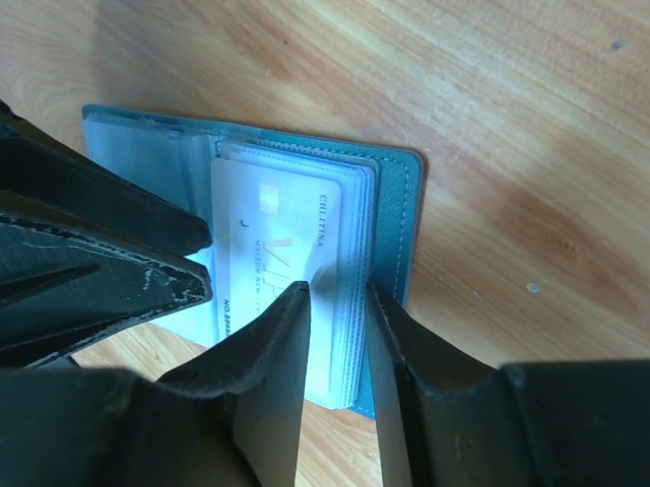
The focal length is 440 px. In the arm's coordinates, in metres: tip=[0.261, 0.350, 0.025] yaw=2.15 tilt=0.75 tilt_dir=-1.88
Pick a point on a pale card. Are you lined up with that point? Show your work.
Pale card: at (271, 239)
Going straight down, the gripper lands at: (328, 290)
Error right in the picture ≈ -0.023 m
Error up in the picture ≈ 0.015 m
Picture right, in the arm's axes = (cos(yaw), sin(yaw)) = (cos(2.15), sin(2.15)) = (-0.547, 0.837)
Picture up, in the arm's axes = (-sin(yaw), cos(yaw)) = (-0.837, -0.547)
Move = error right · picture right + error up · picture up = -0.023 · (-0.547, 0.837) + 0.015 · (-0.837, -0.547) = (0.000, -0.027) m
New position = tip + move = (0.261, 0.350) + (0.000, -0.027) = (0.261, 0.323) m
Distance to move = √(0.000² + (-0.027)²) = 0.027 m
Lined up (within 0.02 m)? 0.027 ≥ 0.02, so no
